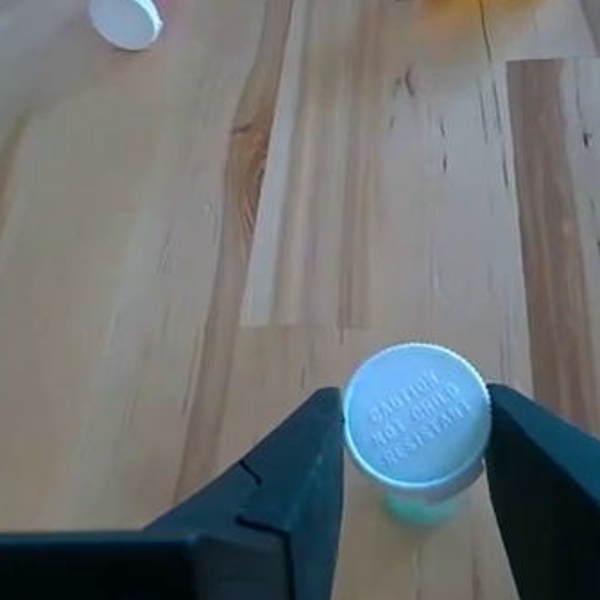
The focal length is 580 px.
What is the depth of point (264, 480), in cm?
6.9
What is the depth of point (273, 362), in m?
0.172
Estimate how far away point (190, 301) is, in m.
0.184
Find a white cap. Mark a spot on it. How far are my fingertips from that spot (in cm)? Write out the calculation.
Where the fingertips would meet: pixel (421, 409), depth ≈ 10.9 cm
White cap: pixel (414, 414), depth ≈ 9.6 cm
Forward = object depth - fingertip depth = 9.6 - 10.9 = -1.3 cm
Right of the fingertips ≈ -0.2 cm
Down from the fingertips ≈ -0.1 cm
Total distance = √(forward² + right² + down²) = √((-1.3)² + (-0.2)² + (-0.1)²) = 1.3 cm
